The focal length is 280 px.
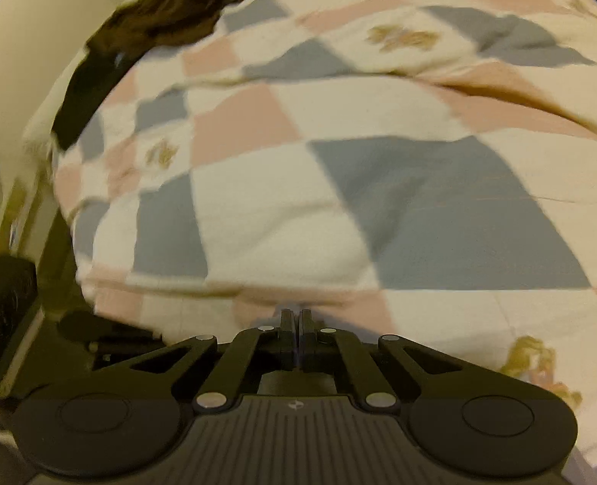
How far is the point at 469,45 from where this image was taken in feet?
0.67

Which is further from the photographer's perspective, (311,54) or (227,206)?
(311,54)

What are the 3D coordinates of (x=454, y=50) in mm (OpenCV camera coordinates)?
(156, -195, 207)

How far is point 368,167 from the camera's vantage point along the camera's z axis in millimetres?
212

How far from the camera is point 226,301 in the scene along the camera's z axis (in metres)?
0.23

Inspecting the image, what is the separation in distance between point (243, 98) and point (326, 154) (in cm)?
17.2

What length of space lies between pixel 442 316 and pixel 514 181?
10.8cm

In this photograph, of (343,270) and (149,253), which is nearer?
(343,270)

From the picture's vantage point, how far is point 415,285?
16.6cm

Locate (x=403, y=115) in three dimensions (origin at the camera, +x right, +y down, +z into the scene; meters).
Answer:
(0.091, -0.110, 0.218)

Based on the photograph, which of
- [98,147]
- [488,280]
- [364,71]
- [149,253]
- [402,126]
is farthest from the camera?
[98,147]

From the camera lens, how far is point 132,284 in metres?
0.29

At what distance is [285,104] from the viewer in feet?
0.91

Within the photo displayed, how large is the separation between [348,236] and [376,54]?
209 millimetres

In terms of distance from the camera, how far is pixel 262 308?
21.4 cm

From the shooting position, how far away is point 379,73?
24.6cm

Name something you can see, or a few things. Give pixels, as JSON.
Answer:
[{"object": "dark brown cloth", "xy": [154, 23]}]

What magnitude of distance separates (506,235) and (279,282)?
0.16 metres
